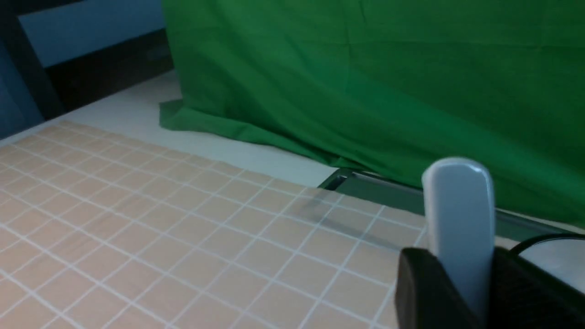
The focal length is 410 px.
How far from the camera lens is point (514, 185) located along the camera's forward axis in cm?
40.2

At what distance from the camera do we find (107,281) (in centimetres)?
39.2

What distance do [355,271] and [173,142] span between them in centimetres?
37.7

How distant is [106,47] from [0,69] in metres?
0.353

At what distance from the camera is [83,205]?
0.506 metres

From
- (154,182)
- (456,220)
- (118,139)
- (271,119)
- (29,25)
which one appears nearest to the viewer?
(456,220)

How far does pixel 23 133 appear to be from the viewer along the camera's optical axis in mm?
719

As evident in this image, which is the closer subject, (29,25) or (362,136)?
(362,136)

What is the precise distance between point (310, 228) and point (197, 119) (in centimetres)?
30.9

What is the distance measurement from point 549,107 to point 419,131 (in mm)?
120

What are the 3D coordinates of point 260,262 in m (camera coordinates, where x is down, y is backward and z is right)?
(0.086, -0.393, -0.038)

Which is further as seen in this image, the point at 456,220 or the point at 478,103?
the point at 478,103

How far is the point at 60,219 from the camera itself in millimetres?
487

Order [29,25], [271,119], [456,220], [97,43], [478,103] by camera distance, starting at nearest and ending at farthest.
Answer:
1. [456,220]
2. [478,103]
3. [271,119]
4. [29,25]
5. [97,43]

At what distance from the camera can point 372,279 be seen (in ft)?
1.186

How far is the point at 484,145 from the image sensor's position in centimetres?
40.8

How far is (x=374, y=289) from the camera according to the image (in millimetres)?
351

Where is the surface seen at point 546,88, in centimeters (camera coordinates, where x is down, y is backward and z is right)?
(-7.2, -35.8, 21.1)

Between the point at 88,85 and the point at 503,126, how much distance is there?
1.280 meters

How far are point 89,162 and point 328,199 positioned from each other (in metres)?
0.363

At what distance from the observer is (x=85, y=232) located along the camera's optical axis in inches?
18.09

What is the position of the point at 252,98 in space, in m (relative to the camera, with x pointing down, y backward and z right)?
(-0.103, -0.585, -0.068)

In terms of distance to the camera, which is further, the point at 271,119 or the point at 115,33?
the point at 115,33
